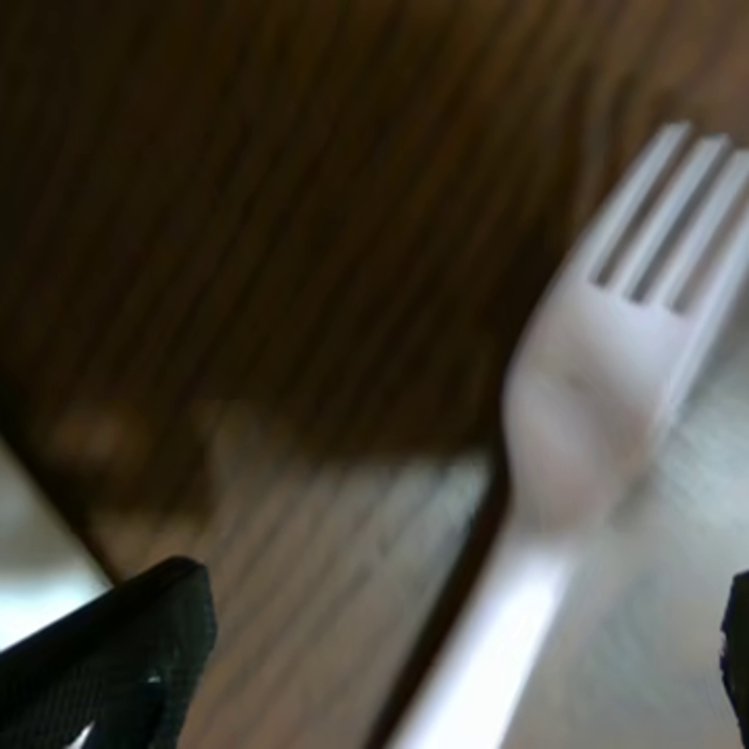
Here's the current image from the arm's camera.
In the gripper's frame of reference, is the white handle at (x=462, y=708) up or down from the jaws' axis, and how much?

down by 4.0 cm

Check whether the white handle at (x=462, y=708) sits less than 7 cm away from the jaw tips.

yes

